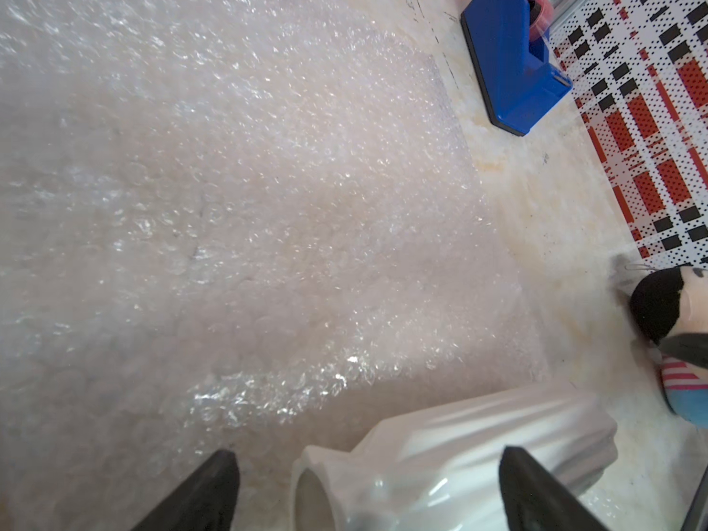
Given the gripper's current pointing direction, how far ahead of the fingertips is the bubble wrap sheet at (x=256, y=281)? Reply in plain English. -> Roughly 0.078 metres.
From the fingertips, how would one move along the gripper's axes to arrive at the blue dispenser? Reply in plain English. -> 0.158 metres right, 0.109 metres up and 0.311 metres forward to get there.
Which way is the bubble wrap sheet from the fingertips, left or right, and how far? Reply in plain English. -> For the bubble wrap sheet: 0.054 metres left.
